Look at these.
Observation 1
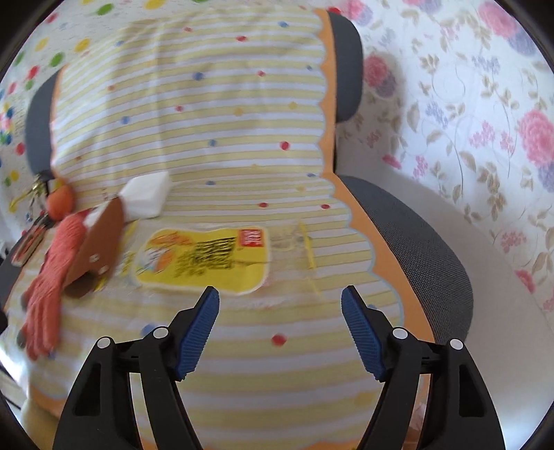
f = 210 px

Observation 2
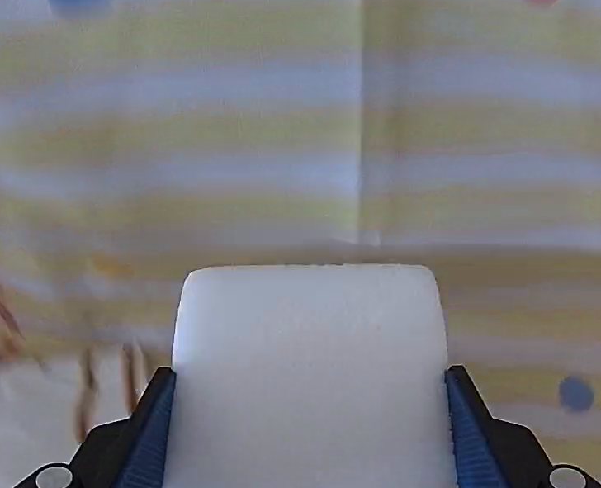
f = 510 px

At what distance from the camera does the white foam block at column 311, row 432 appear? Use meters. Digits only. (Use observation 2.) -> 0.109
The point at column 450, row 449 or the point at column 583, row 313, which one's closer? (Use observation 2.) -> point at column 450, row 449
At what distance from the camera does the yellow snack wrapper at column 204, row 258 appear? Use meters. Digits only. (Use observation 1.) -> 0.177
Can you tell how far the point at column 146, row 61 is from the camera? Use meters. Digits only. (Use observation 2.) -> 0.104
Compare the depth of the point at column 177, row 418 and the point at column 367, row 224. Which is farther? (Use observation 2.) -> point at column 367, row 224
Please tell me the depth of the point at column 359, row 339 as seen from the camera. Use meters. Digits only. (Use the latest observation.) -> 0.122
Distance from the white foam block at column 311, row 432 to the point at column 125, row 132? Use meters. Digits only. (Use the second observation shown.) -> 0.084
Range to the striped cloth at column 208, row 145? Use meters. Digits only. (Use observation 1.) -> 0.316
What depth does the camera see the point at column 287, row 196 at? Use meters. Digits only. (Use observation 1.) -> 0.298
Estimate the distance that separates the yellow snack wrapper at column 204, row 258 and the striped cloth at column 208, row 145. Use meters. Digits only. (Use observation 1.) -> 0.224
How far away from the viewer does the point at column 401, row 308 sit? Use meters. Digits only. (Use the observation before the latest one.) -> 0.151
